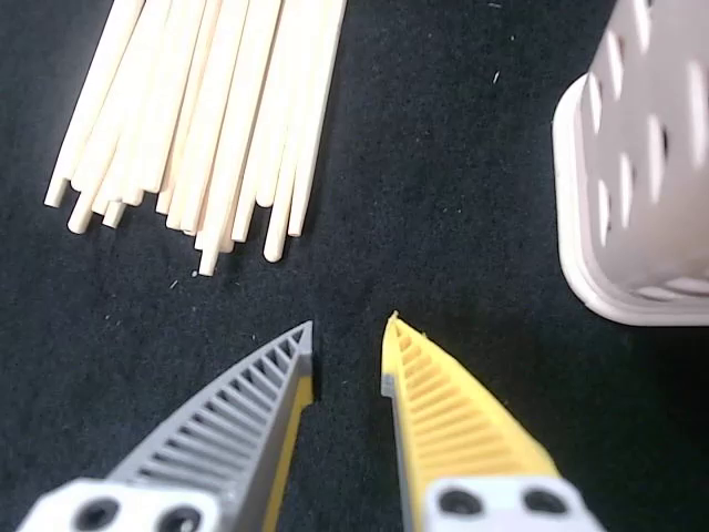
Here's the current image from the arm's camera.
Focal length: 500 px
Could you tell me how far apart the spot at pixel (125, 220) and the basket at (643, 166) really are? 15.4 centimeters.
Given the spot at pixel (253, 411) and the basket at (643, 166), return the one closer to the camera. The basket at (643, 166).
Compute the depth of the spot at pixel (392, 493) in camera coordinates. 14.0 centimeters.
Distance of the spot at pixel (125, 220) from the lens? 17.3 centimeters.
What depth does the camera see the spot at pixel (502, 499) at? 7.3 centimeters.
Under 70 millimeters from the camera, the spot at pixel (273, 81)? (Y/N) N.
